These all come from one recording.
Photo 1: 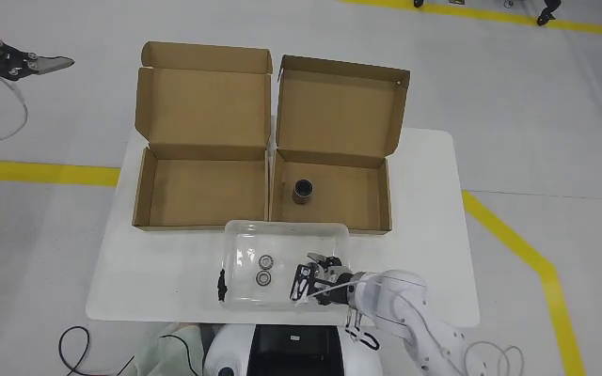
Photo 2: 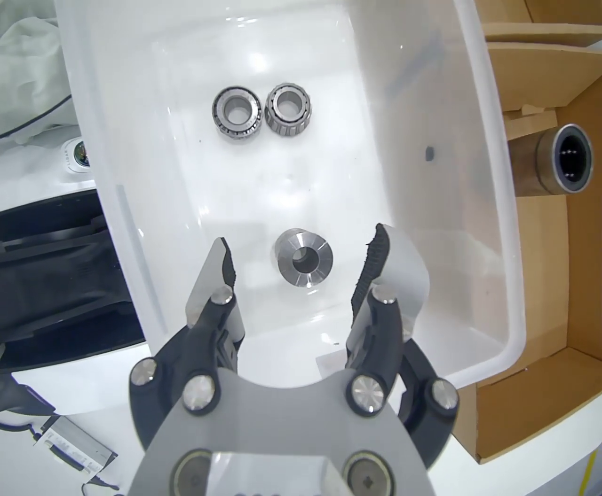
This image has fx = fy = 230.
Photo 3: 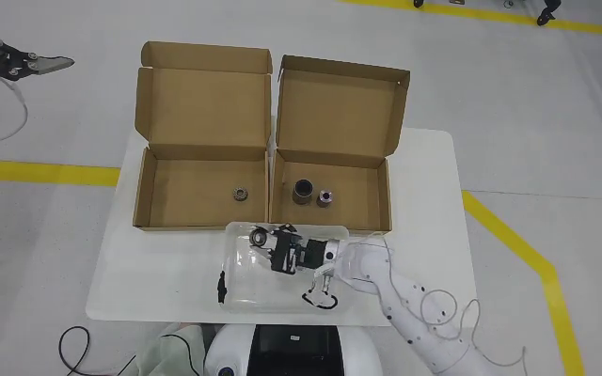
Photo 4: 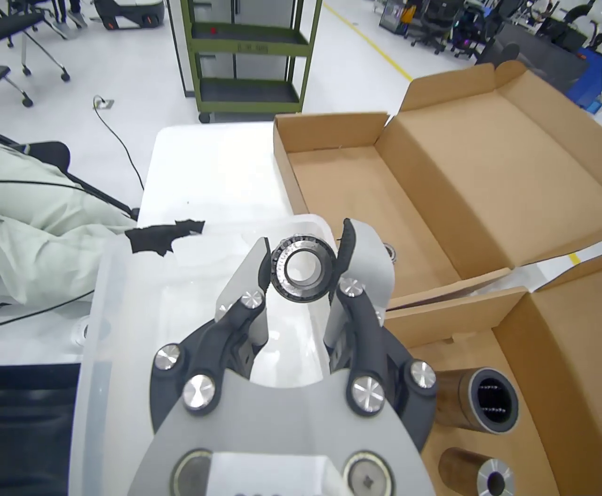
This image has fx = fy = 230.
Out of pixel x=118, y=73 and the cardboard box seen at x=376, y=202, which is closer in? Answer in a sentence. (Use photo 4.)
Pretty sure it's the cardboard box seen at x=376, y=202.
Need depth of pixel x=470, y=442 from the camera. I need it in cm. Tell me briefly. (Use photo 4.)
19.8 cm from the camera.
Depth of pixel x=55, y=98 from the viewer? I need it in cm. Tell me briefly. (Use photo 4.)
Approximately 135.5 cm.
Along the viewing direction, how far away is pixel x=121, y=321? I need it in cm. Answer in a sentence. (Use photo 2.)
Pixel x=121, y=321 sits about 49.5 cm away.
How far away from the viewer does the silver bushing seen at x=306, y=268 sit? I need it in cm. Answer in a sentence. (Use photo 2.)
It's 15.1 cm away.
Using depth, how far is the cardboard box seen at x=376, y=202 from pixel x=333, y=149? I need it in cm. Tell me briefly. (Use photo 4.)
Around 13.7 cm.
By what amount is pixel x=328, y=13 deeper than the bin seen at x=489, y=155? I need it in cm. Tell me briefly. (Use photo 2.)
7.1 cm behind.
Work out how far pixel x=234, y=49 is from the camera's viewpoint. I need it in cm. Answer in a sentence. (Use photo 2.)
It's 17.7 cm away.
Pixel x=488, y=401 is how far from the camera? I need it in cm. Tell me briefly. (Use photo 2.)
21.5 cm.
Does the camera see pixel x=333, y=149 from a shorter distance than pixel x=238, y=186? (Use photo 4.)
No
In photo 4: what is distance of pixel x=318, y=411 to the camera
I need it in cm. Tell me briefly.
About 5.4 cm from the camera.
